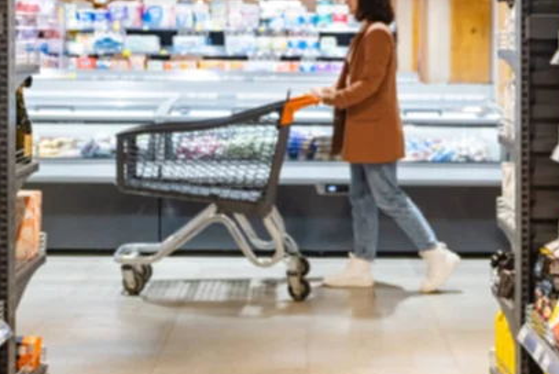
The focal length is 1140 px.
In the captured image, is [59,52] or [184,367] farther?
[59,52]

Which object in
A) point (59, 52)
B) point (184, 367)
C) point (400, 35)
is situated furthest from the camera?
point (400, 35)

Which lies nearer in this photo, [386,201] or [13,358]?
[13,358]

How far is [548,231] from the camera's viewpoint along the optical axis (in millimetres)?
3737

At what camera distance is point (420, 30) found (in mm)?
14041

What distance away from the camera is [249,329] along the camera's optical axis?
18.4 feet

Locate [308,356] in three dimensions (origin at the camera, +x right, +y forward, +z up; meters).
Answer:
(0.13, 5.07, -0.75)

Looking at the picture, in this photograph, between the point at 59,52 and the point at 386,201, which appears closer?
the point at 386,201

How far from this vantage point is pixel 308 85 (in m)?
8.77

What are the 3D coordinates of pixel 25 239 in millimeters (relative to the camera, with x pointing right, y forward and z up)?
(-915, 4129, -190)

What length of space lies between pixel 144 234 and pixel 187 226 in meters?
1.30

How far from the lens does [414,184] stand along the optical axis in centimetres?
737

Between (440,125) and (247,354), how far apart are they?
302 cm

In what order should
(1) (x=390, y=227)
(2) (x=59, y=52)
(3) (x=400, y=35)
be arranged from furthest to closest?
(3) (x=400, y=35), (2) (x=59, y=52), (1) (x=390, y=227)

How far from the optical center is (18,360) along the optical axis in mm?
4131

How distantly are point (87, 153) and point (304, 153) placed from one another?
1.44 metres

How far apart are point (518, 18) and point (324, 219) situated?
3.84 metres

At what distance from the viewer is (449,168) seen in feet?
24.4

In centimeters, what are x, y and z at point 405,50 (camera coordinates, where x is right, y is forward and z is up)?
(205, 1841, 222)

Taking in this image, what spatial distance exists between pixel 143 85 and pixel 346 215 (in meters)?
1.88

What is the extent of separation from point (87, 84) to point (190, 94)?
30.1 inches

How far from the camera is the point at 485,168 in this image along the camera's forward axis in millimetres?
7427

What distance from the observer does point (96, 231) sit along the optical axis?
24.5 ft
